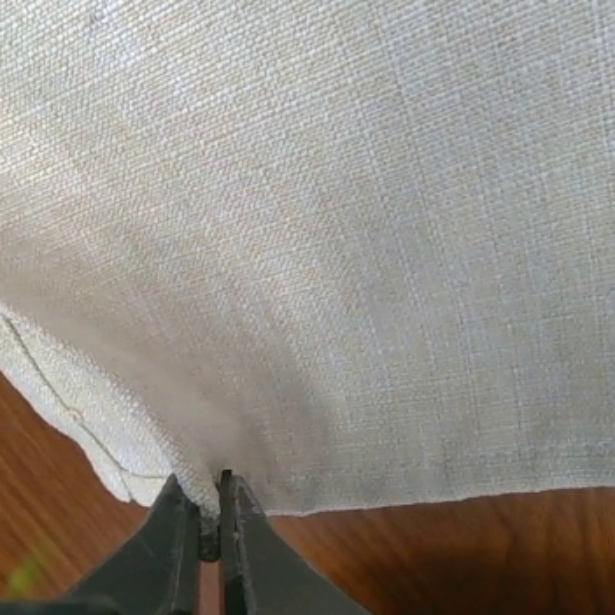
The gripper must shift which way to line up with the cloth at x=346, y=239, left or right? -> Right.
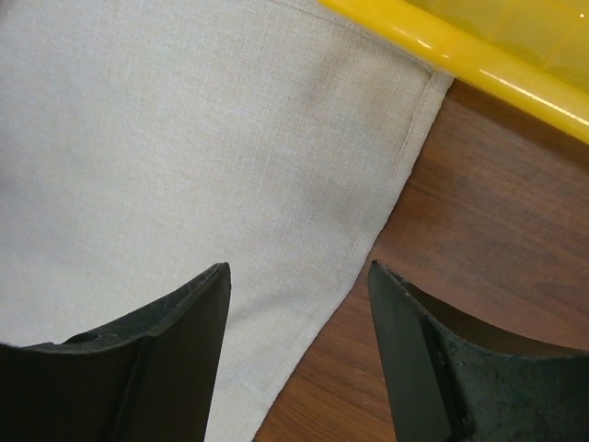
The gripper must shift which way to line up with the yellow tray at x=545, y=55, left or right? -> Right.
